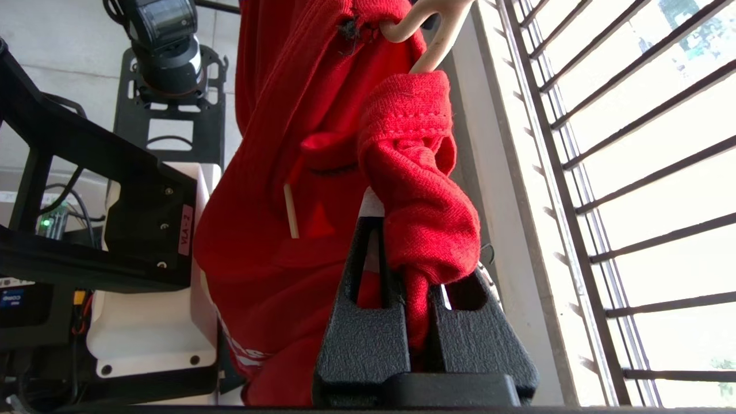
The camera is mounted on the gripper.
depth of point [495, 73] 114.1 cm.
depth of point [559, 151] 102.8 cm.
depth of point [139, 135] 62.6 cm.
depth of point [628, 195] 88.0 cm.
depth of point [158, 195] 34.7 cm.
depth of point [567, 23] 105.8 cm.
